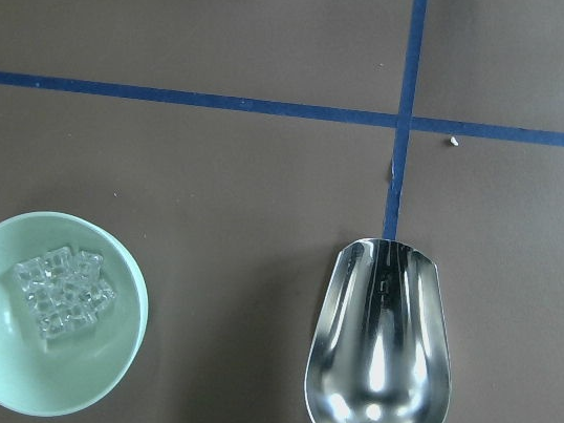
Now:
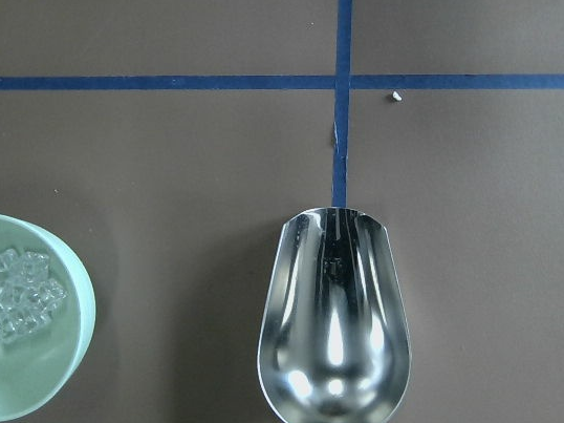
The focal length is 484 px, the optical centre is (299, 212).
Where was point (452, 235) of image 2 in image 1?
[493, 277]
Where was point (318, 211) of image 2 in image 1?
[371, 241]
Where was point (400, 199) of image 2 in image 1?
[448, 239]
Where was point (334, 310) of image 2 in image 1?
[380, 338]
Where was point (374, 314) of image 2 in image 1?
[418, 346]
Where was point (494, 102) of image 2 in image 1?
[544, 157]
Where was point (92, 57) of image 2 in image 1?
[166, 71]
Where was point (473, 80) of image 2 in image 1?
[527, 134]
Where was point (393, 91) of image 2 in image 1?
[451, 136]
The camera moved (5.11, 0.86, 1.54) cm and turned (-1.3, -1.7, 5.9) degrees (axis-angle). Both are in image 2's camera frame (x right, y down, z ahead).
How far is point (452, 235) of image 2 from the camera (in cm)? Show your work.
In image 1: (493, 277)
Lens distortion: small
Without the rotation = (493, 277) rotated by (1.3, 1.7, -5.9) degrees = (515, 245)
Parallax in x = 515 - 452 = 63 px
Pixels from centre = 515 - 299 = 216 px
Depth = (focal length * move right - pixels from centre * move ahead) / parallax = (484 * 5.11 - 216 * 1.54) / 63 = (2473.24 - 332.64) / 63 = 2140.6 / 63 = 34.0 cm
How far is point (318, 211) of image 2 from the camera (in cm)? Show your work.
In image 1: (371, 241)
Lens distortion: small
Without the rotation = (371, 241) rotated by (1.3, 1.7, -5.9) degrees = (388, 222)
Parallax in x = 388 - 318 = 70 px
Pixels from centre = 388 - 299 = 89 px
Depth = (focal length * move right - pixels from centre * move ahead) / parallax = (484 * 5.11 - 89 * 1.54) / 70 = (2473.24 - 137.06) / 70 = 2336.18 / 70 = 33.4 cm
